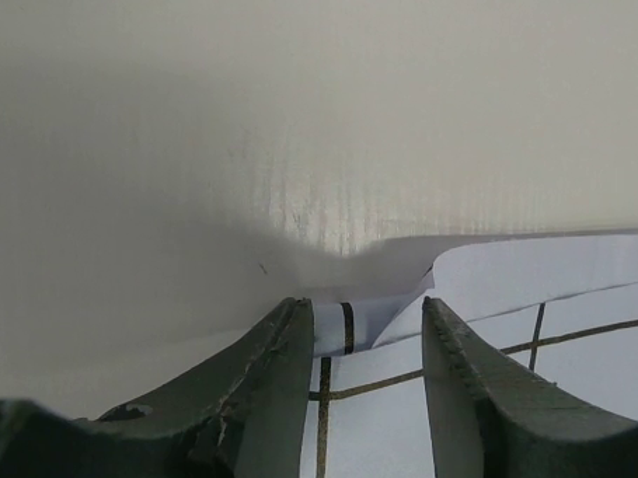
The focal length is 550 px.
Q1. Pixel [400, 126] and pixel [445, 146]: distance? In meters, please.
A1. 0.017 m.

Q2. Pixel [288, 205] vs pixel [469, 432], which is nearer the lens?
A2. Pixel [469, 432].

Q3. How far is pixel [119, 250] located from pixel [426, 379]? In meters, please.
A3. 0.080 m.

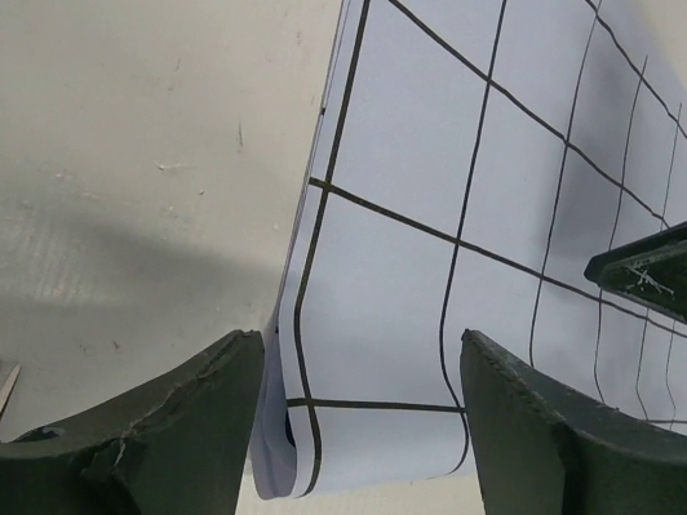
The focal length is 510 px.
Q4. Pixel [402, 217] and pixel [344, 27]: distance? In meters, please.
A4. 0.078 m.

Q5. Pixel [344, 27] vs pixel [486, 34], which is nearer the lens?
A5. Pixel [344, 27].

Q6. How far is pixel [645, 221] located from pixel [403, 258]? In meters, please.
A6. 0.267 m.

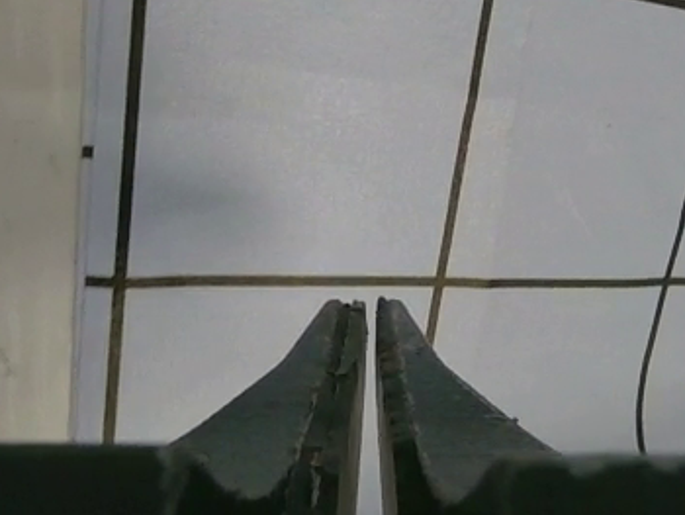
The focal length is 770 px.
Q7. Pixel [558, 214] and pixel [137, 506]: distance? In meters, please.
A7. 0.196 m.

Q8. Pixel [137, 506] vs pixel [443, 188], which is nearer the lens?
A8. Pixel [137, 506].

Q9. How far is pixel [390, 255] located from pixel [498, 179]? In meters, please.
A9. 0.036 m.

